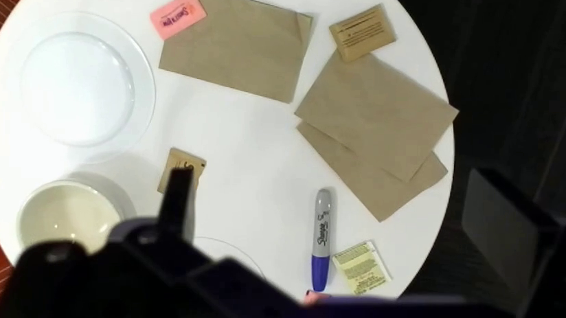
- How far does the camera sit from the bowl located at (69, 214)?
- 0.629 m.
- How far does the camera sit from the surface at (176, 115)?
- 0.610 m.
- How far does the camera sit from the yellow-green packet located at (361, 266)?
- 0.681 m.
